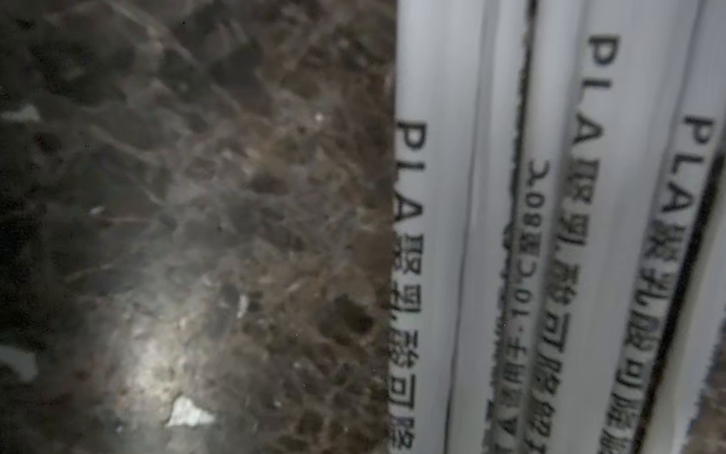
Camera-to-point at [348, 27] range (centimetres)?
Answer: 8.4 cm
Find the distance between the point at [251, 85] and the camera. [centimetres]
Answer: 8.5 cm
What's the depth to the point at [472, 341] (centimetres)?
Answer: 9.2 cm
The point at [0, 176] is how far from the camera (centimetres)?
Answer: 8.6 cm
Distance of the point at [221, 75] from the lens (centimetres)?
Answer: 8.4 cm
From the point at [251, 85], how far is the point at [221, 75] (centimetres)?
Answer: 0.4 cm
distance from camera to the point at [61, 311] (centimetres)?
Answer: 9.1 cm
